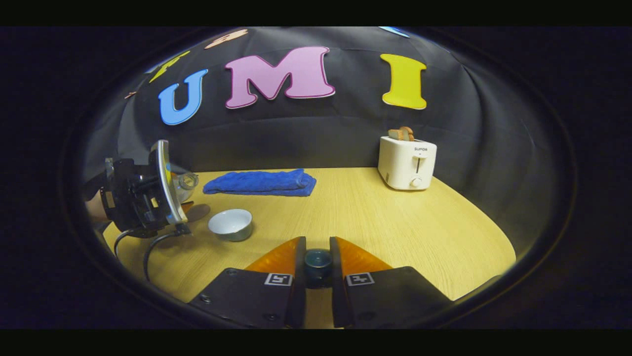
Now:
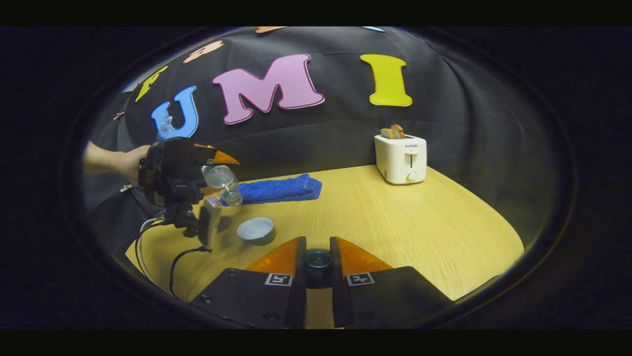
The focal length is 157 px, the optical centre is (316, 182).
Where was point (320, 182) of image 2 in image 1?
[315, 179]
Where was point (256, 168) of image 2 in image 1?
[251, 157]
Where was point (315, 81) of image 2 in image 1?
[328, 74]
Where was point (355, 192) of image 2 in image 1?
[352, 193]
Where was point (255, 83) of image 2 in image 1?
[267, 70]
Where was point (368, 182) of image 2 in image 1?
[367, 184]
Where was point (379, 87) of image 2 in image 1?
[395, 87]
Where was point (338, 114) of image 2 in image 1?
[345, 109]
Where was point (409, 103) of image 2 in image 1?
[422, 106]
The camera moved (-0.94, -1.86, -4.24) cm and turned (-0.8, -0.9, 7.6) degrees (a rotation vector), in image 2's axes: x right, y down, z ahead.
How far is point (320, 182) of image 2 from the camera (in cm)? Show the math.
Match in image 1: (315, 179)
Lens distortion: small
With the camera's turn undone = (315, 179) rotated by (0.8, 0.9, -7.6) degrees = (317, 177)
Disparity in y = 177 - 182 = -5 px, too small to triangulate
Depth: about 54.4 cm
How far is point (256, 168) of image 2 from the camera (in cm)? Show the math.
Match in image 1: (251, 157)
Lens distortion: small
With the camera's turn undone = (251, 157) rotated by (0.8, 0.9, -7.6) degrees = (251, 164)
Disparity in x = 251 - 256 = -5 px, too small to triangulate
Depth: about 61.8 cm
